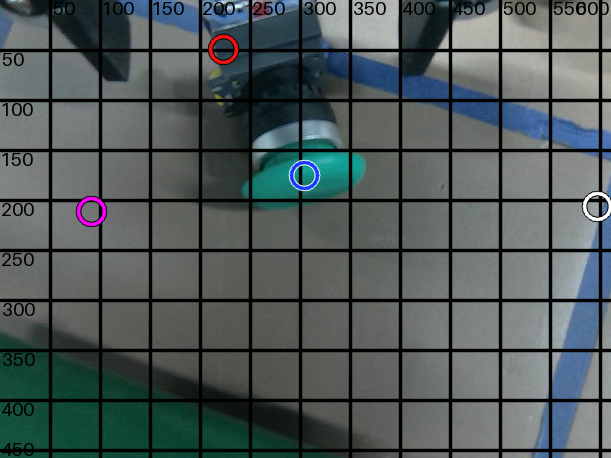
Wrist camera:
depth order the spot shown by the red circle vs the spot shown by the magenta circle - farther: The spot shown by the magenta circle.
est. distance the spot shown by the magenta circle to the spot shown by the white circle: 7.2 inches.
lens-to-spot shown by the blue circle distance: 5.3 inches.
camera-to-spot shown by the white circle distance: 6.0 inches.
